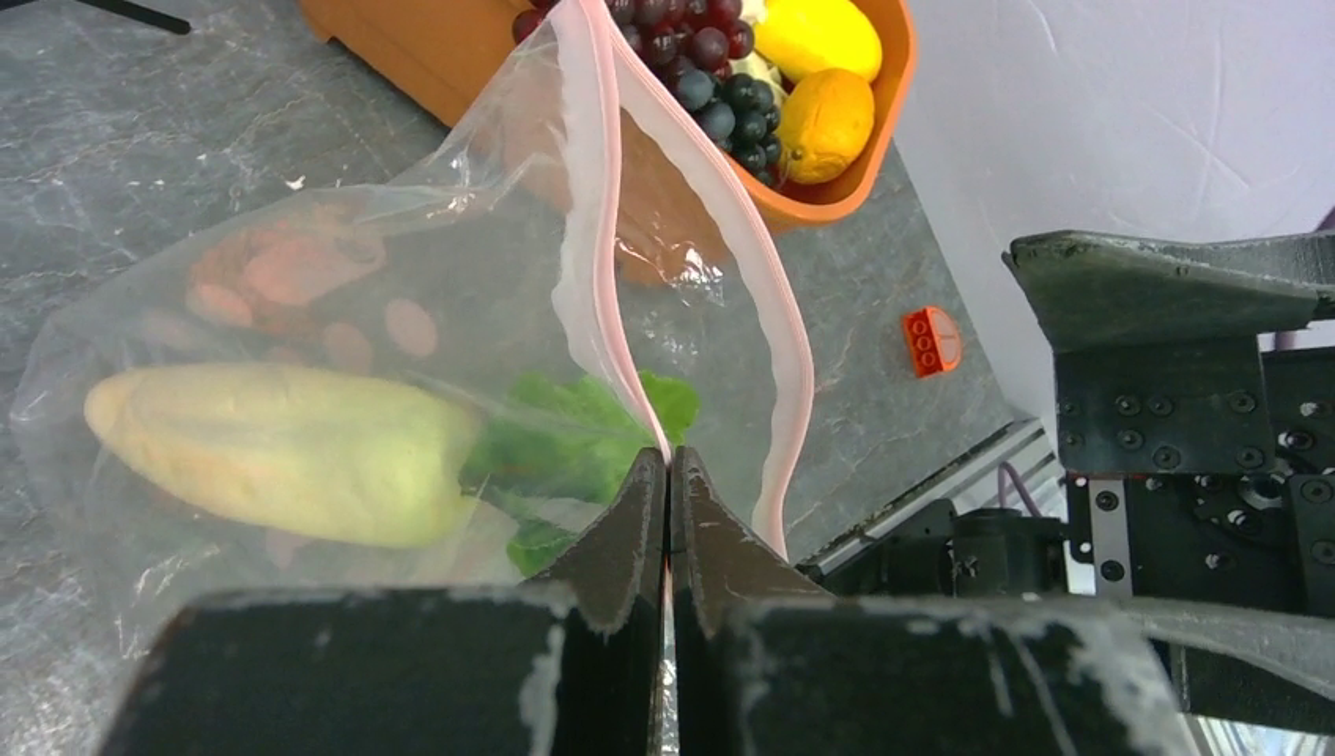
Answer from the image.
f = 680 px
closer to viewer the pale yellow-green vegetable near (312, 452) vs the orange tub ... The pale yellow-green vegetable.
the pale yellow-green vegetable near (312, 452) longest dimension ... 164 mm.
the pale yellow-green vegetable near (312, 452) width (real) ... 69 mm.
